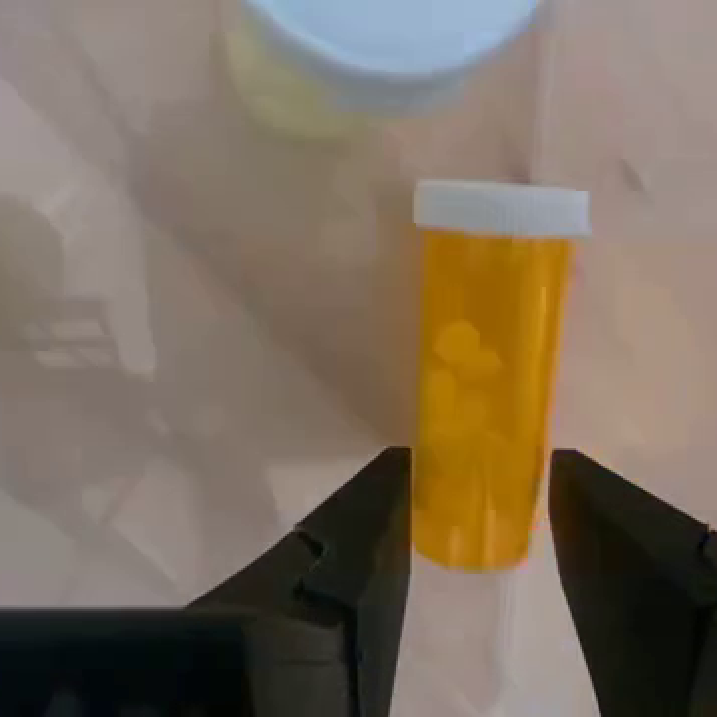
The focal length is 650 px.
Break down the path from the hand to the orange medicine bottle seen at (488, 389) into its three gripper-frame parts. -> left 0.1 inches, up 0.7 inches and back 0.4 inches
